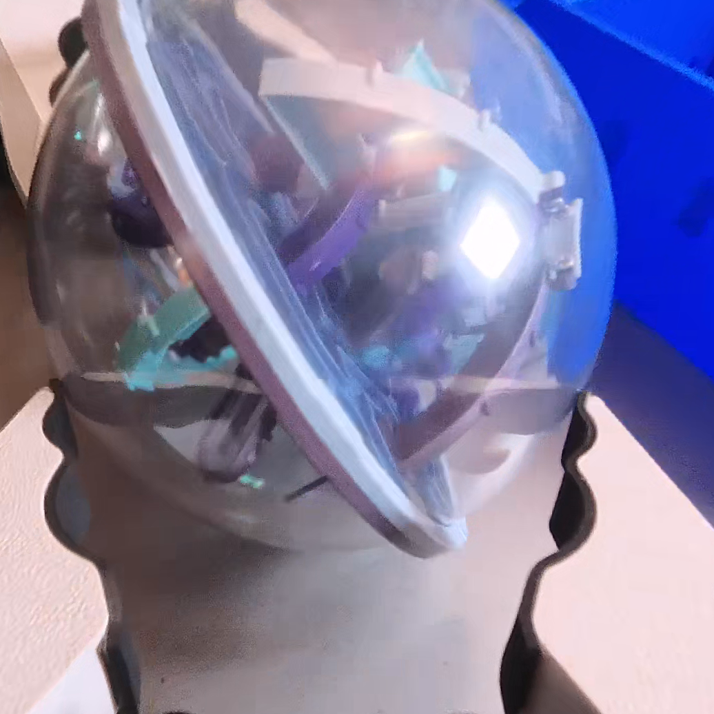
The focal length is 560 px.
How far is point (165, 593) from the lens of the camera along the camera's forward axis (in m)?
0.18

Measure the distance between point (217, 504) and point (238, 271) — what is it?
0.06 metres

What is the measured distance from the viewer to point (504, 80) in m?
0.12

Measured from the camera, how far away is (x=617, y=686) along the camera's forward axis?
61 millimetres

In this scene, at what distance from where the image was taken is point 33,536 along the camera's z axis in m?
0.08

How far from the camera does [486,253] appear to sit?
11.1 cm

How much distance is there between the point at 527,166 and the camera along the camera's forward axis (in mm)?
117

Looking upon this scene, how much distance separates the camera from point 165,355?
0.351ft

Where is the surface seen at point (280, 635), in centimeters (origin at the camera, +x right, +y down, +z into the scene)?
(-2.7, 9.6, 17.7)

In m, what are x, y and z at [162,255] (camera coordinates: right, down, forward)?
(-0.038, -0.018, 0.107)

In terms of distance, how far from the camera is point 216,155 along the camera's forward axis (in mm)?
99

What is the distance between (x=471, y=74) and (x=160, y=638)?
184 millimetres

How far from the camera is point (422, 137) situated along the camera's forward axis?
110mm

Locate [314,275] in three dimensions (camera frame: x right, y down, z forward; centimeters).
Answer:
(-0.8, -1.3, 10.2)
